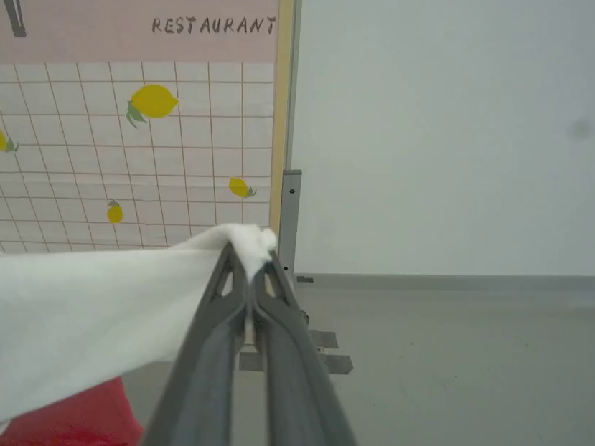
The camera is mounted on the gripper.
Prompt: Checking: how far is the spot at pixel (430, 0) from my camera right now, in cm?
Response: 66.2 cm

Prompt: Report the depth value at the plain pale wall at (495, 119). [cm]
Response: 79.3 cm

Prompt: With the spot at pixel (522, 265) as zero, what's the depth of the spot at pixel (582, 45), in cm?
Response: -26.2 cm

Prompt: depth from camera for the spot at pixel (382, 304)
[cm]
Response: 101.8 cm

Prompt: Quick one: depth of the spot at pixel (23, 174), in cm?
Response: 52.3 cm

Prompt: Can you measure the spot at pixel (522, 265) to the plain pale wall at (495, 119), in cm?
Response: 42.3 cm

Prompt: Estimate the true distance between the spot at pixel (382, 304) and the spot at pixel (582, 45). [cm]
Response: 70.0 cm

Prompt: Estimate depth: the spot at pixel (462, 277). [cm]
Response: 100.2 cm

